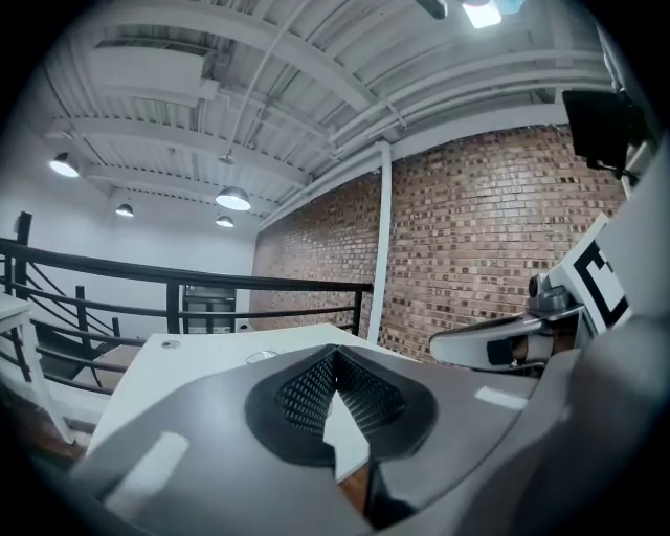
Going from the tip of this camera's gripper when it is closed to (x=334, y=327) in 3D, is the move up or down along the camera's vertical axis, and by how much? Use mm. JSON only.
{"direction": "down", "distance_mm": 266}

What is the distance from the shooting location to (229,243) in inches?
195.44

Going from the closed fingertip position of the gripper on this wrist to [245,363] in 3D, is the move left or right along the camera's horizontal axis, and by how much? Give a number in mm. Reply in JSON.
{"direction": "left", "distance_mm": 263}

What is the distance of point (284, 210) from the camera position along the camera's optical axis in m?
3.75

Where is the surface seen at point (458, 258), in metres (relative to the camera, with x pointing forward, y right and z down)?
(1.041, 0.970, -0.074)

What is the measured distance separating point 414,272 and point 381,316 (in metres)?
0.54

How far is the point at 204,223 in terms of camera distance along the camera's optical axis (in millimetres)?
4316

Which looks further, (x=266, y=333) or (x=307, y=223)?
(x=307, y=223)

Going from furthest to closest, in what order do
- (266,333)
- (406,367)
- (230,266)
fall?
(230,266)
(266,333)
(406,367)

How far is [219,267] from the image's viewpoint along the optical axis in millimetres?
4740

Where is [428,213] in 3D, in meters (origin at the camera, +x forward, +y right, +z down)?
(1.249, 0.854, -0.490)

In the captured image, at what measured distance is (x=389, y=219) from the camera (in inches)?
55.44

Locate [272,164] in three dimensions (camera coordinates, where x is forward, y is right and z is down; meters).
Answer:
(2.434, -1.085, -1.842)

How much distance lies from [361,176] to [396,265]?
4.307ft

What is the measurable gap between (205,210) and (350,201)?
514.8cm

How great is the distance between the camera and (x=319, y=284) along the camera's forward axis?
1.20m

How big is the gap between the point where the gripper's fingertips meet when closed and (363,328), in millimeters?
1668

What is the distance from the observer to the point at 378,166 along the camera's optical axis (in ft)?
5.58

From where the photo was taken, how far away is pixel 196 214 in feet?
13.41

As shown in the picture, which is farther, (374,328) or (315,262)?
(315,262)

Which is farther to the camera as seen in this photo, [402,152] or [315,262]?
[315,262]

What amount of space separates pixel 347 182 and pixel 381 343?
214.9cm

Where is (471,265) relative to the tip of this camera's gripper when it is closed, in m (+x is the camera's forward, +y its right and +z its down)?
(0.848, 1.024, -0.069)

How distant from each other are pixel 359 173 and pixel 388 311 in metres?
1.78

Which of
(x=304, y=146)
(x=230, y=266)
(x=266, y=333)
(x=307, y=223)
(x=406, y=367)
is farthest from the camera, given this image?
(x=230, y=266)

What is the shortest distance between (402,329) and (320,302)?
4.108 ft

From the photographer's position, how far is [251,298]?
5599 mm
